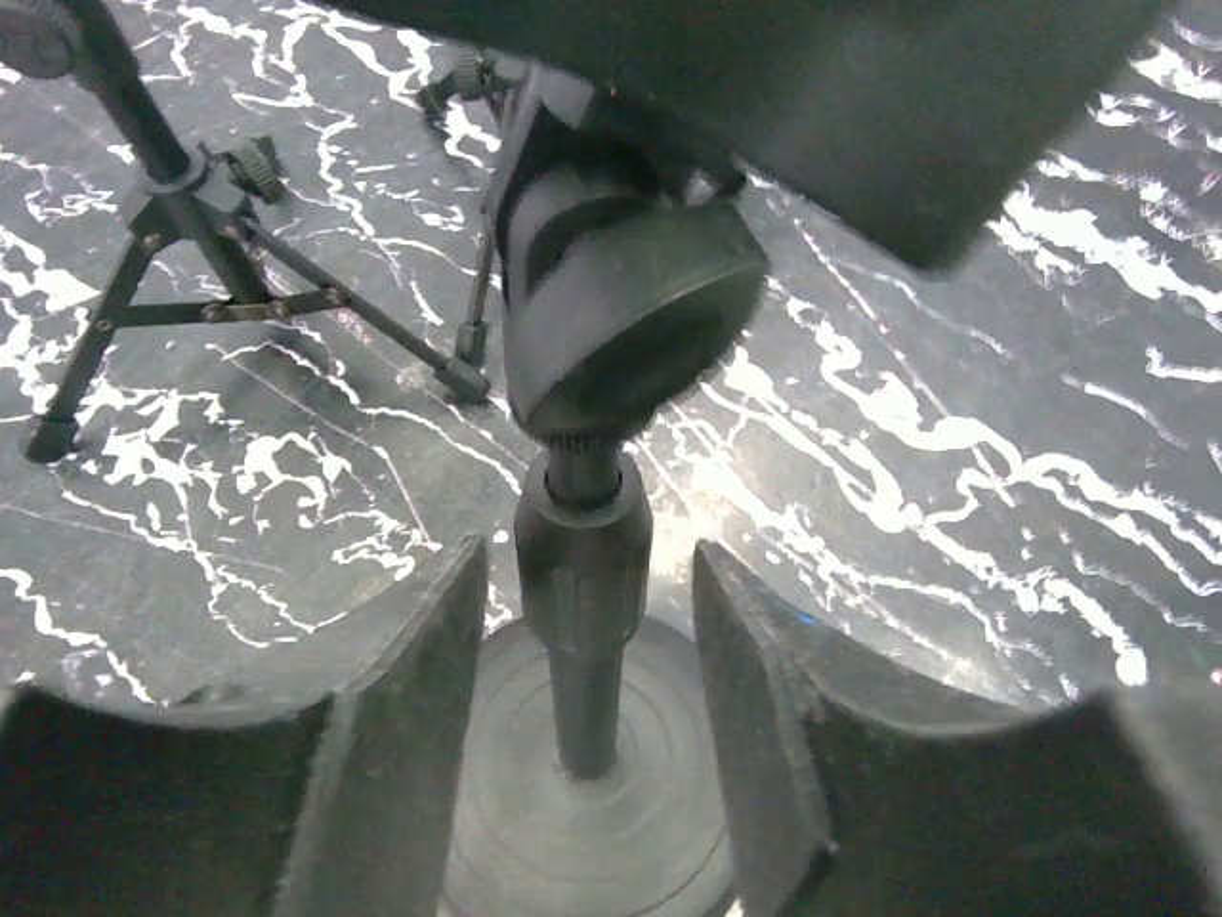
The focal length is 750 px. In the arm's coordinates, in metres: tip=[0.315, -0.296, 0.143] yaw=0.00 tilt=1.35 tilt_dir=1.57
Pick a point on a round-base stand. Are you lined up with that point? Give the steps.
Round-base stand: at (631, 841)
Spot straight below the gripper: (587, 556)
Offset right in the picture ≈ 0.014 m
Offset up in the picture ≈ -0.050 m
Picture right, in the arm's axes = (cos(yaw), sin(yaw)) = (cos(0.00), sin(0.00)) = (1.000, 0.000)
Picture up, in the arm's axes = (-sin(yaw), cos(yaw)) = (0.000, 1.000)
Move = offset right × picture right + offset up × picture up = 0.014 × (1.000, 0.000) + (-0.050) × (0.000, 1.000) = (0.014, -0.050) m
New position = tip + move = (0.315, -0.296) + (0.014, -0.050) = (0.329, -0.346) m
Length of the move = √(0.014² + (-0.050)²) = 0.052 m
Lined up (within 0.02 m)? 0.052 ≥ 0.02, so no
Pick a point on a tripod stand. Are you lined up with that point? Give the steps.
Tripod stand: at (197, 195)
Spot straight below the gripper: (587, 556)
Offset right in the picture ≈ -0.130 m
Offset up in the picture ≈ 0.139 m
Picture right, in the arm's axes = (cos(yaw), sin(yaw)) = (cos(0.00), sin(0.00)) = (1.000, 0.000)
Picture up, in the arm's axes = (-sin(yaw), cos(yaw)) = (0.000, 1.000)
Move = offset right × picture right + offset up × picture up = -0.130 × (1.000, 0.000) + 0.139 × (0.000, 1.000) = (-0.130, 0.139) m
New position = tip + move = (0.315, -0.296) + (-0.130, 0.139) = (0.185, -0.157) m
Length of the move = √((-0.130)² + 0.139²) = 0.190 m
Lined up (within 0.02 m)? 0.190 ≥ 0.02, so no
